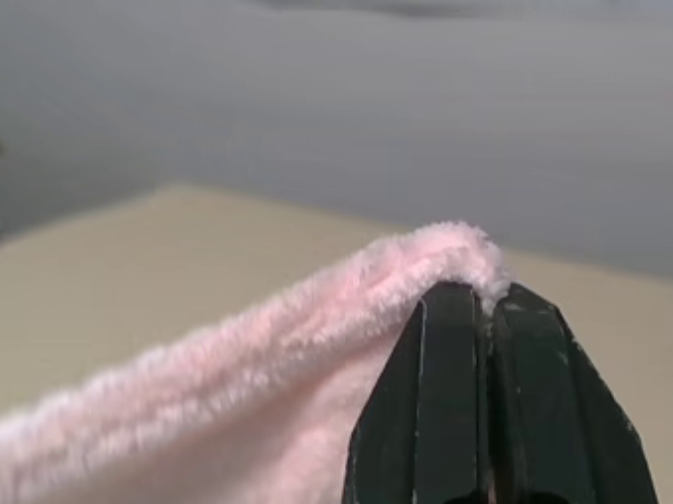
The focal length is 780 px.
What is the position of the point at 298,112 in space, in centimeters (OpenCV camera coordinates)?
(-6.9, -26.4, 148.8)

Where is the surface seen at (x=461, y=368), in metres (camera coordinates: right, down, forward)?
(0.016, 0.015, 0.098)

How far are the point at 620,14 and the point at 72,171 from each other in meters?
1.201

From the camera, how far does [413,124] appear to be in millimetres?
1394

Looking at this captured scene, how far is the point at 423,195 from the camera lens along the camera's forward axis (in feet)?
4.690

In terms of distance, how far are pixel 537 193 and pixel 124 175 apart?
891 millimetres

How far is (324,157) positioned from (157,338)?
32.49 inches

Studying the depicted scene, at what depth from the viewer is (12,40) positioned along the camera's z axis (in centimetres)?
172.9

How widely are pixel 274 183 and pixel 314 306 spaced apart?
4.698 ft

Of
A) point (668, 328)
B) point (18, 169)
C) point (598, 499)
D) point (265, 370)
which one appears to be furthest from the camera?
point (18, 169)

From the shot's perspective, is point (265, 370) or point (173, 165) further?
point (173, 165)

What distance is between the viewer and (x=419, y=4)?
132.0 centimetres

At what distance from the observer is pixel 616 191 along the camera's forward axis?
1269mm

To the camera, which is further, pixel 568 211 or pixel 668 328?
pixel 568 211

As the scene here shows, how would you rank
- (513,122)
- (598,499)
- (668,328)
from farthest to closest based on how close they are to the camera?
(513,122), (668,328), (598,499)

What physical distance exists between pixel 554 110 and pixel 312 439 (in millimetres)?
1222

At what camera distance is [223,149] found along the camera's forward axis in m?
1.589

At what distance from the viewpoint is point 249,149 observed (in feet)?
5.128

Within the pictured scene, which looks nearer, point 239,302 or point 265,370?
point 265,370

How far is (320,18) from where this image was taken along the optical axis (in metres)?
1.408

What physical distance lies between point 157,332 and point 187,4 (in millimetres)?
964

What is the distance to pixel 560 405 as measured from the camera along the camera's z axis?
0.089m

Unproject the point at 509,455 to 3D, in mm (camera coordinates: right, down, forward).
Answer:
(19, 22, 84)
